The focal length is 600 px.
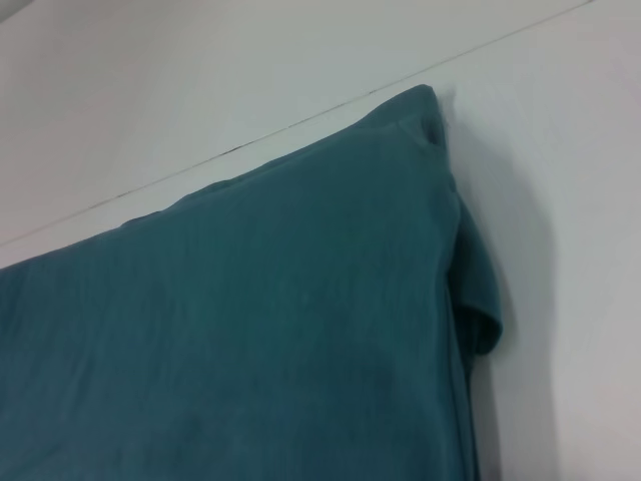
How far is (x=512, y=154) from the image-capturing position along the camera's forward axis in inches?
11.91

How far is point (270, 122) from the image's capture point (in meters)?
0.435

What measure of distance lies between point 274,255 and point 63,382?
0.171 metres

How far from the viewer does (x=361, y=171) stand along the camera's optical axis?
1.032 feet

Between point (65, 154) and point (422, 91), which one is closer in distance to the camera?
point (422, 91)

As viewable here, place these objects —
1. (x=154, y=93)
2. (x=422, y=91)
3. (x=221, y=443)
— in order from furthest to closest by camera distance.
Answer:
(x=154, y=93) > (x=422, y=91) > (x=221, y=443)

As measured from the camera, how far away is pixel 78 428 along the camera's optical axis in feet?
1.173

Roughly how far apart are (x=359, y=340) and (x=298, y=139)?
176 mm

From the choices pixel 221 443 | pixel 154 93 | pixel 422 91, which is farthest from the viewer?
pixel 154 93

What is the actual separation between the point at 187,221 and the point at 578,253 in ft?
0.824

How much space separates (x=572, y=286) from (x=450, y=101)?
0.143m

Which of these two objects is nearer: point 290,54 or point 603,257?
point 603,257

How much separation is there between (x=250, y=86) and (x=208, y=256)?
168 mm

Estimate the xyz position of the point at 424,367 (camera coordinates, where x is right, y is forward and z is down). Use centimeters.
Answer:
(3.9, 24.6, 5.0)

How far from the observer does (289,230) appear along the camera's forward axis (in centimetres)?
33.4

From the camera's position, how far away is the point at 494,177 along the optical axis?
0.301 meters

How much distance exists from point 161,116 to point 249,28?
110 mm

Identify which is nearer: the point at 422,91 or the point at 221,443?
the point at 221,443

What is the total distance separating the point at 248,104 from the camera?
466 mm

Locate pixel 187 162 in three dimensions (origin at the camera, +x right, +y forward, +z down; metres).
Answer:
(-0.106, 0.466, -0.061)

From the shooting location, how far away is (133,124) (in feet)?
1.817

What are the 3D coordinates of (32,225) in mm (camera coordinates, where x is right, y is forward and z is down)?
(-261, 545, -15)

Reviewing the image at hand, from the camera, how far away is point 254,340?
318 millimetres
